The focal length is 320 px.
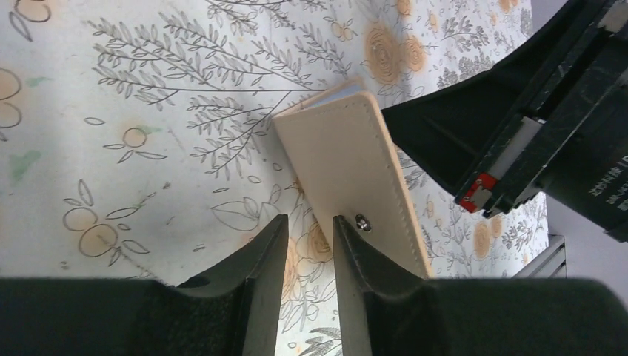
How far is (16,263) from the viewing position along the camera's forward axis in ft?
0.344

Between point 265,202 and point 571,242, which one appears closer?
point 265,202

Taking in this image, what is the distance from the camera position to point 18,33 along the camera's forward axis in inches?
4.22

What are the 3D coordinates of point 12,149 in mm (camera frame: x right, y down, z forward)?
(-101, -11, 105)

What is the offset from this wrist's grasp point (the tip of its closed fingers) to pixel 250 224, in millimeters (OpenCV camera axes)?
(-31, 3, 11)

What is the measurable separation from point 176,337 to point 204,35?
145mm

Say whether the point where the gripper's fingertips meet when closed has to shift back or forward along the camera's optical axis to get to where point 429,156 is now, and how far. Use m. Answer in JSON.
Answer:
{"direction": "forward", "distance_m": 0.037}

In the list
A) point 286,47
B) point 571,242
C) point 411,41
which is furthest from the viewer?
point 571,242

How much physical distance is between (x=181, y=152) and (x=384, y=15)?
18.5 centimetres

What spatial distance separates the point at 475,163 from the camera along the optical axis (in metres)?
0.154

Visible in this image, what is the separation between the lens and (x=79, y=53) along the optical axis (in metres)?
0.118

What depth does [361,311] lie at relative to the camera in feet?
0.204

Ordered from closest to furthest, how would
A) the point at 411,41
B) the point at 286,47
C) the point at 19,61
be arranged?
the point at 19,61
the point at 286,47
the point at 411,41

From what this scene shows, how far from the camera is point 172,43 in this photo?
139 millimetres

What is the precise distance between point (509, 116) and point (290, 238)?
12.3 centimetres

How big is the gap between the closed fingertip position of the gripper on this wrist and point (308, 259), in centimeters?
4.4

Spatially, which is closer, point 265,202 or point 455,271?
point 265,202

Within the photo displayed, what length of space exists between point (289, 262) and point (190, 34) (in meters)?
0.124

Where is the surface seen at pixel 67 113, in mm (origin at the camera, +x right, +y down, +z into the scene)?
(-90, -25, 115)

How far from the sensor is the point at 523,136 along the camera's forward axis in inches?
5.36

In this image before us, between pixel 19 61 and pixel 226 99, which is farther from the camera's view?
pixel 226 99

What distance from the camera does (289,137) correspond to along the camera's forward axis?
16.0 centimetres

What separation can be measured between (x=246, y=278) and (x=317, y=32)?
6.49 inches

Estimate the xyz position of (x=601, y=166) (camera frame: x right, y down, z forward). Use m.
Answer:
(0.113, -0.006, 0.124)

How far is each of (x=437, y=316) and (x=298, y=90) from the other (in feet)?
0.543

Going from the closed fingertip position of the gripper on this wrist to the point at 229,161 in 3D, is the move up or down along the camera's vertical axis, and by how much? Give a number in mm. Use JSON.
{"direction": "up", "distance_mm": 28}

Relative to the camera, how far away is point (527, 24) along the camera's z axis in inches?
17.78
